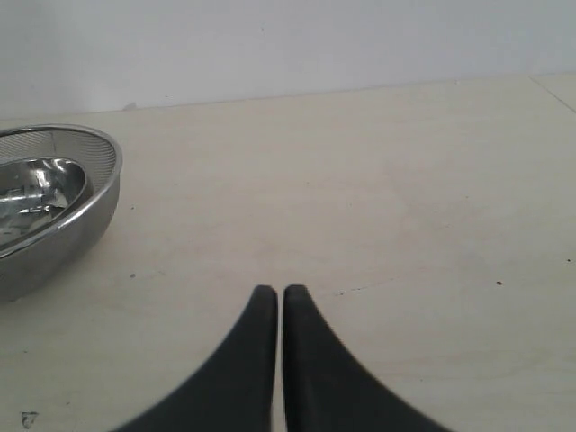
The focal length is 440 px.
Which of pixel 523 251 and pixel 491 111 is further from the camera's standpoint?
pixel 491 111

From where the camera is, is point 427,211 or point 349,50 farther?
point 349,50

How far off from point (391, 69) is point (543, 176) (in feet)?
0.930

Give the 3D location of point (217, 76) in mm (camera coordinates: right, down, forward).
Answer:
(-102, -174, 653)

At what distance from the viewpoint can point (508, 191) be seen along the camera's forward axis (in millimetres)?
445

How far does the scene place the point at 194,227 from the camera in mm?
437

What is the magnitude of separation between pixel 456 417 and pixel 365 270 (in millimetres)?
130

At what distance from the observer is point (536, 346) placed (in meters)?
0.300

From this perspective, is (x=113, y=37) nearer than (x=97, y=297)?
No

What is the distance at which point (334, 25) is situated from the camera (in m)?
0.614

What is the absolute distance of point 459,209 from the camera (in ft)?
1.402

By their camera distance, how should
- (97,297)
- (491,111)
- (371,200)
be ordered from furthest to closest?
(491,111) → (371,200) → (97,297)

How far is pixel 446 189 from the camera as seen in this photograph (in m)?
0.455

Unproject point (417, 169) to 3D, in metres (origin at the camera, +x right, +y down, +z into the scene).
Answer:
(0.144, -0.027, 0.490)

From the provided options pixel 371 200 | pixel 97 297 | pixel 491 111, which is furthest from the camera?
pixel 491 111

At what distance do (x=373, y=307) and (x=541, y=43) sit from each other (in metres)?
0.526

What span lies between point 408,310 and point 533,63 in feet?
1.687

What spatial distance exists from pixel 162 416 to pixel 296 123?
56.0cm

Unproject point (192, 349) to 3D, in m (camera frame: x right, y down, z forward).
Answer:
(-0.068, 0.112, 0.320)

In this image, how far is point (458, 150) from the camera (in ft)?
1.688

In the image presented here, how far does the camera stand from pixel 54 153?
0.457 meters

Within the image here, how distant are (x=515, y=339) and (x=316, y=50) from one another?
463mm

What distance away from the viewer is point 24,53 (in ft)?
2.027
